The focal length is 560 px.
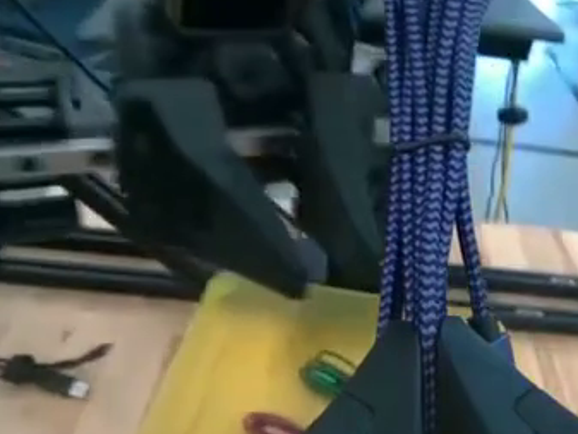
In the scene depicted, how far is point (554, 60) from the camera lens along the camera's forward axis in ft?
11.764

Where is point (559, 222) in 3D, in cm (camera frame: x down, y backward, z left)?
(1.8, -213.1, -109.6)

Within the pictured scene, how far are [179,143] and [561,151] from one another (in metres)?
2.811

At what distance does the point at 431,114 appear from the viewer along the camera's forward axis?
0.106 m

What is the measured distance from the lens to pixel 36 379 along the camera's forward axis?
471mm

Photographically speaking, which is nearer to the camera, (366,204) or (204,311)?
(366,204)

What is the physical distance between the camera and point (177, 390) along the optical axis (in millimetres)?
412

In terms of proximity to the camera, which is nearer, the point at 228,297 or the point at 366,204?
the point at 366,204

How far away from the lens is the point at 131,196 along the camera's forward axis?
18.9cm

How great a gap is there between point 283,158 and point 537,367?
40.6 cm

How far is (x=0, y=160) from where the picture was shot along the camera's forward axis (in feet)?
0.615

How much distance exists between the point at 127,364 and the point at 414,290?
437mm

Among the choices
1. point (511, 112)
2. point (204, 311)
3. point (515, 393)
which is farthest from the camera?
point (511, 112)

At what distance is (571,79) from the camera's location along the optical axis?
336.2cm

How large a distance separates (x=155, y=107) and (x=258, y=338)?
0.365 m

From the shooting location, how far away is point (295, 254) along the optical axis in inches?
5.86

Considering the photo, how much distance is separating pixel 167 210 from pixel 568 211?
2349 mm

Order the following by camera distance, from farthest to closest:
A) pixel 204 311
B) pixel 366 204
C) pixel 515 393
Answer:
pixel 204 311 → pixel 366 204 → pixel 515 393

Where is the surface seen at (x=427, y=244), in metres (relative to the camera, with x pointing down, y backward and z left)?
(0.005, -0.101, -0.026)

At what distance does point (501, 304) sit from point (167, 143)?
46.5cm

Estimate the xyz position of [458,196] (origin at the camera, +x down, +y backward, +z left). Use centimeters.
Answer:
(-0.4, -10.5, -3.3)

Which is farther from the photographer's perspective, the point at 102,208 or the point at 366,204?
the point at 102,208

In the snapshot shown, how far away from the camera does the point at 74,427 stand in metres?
0.443
